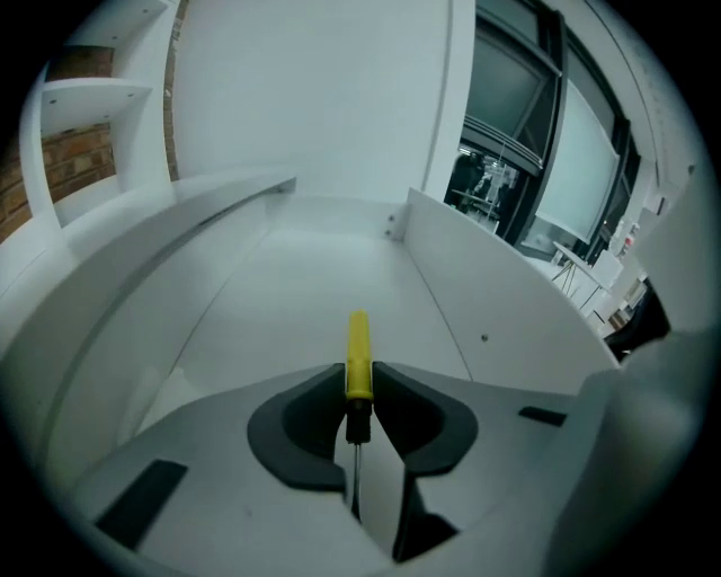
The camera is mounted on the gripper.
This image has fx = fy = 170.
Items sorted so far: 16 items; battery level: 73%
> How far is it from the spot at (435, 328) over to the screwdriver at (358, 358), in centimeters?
11.2
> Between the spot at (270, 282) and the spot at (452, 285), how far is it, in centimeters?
22.5
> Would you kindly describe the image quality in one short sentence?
The image is a little soft, with fisheye distortion and dark corners.
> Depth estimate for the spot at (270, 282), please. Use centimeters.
20.8
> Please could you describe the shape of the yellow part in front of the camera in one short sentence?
It is long, narrow and roughly cylindrical.
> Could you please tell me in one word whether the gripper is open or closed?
Closed
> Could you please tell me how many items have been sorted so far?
16 items
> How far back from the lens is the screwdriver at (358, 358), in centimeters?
11.0
